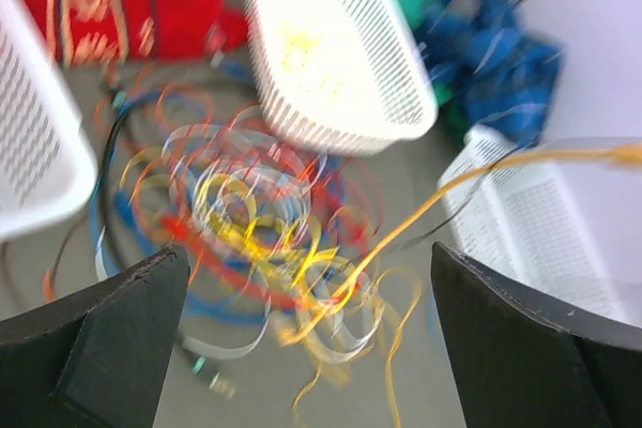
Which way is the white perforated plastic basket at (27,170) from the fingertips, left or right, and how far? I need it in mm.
216 left
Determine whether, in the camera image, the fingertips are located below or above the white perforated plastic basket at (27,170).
below
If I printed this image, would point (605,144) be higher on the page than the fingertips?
yes
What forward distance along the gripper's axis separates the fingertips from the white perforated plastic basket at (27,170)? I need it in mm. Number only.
139
